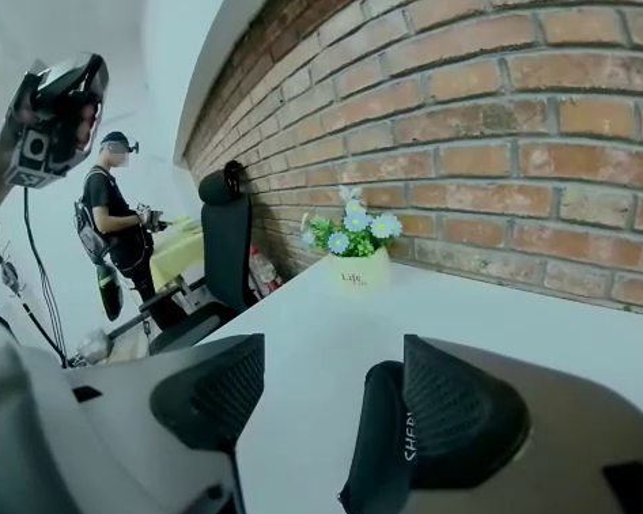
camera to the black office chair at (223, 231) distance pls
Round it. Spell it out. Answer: eighty-nine centimetres
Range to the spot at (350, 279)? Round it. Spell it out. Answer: forty centimetres
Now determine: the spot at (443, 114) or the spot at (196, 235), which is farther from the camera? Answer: the spot at (196, 235)
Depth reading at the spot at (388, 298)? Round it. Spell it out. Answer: thirty-eight centimetres
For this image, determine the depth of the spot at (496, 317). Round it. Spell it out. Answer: twenty-six centimetres
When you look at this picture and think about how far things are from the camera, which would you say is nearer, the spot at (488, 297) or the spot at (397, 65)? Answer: the spot at (397, 65)
